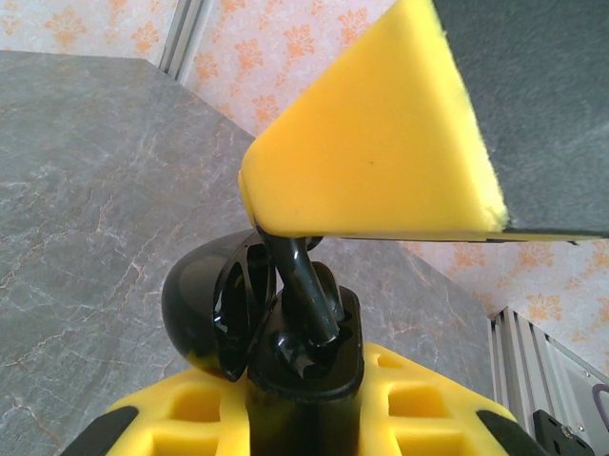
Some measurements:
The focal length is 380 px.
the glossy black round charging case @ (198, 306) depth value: 6 cm.
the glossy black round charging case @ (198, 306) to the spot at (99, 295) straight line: 25 cm.
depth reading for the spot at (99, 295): 27 cm.
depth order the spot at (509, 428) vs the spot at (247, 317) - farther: The spot at (247, 317).
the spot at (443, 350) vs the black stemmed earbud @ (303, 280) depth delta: 36 cm.
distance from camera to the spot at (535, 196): 5 cm.
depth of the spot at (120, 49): 60 cm.
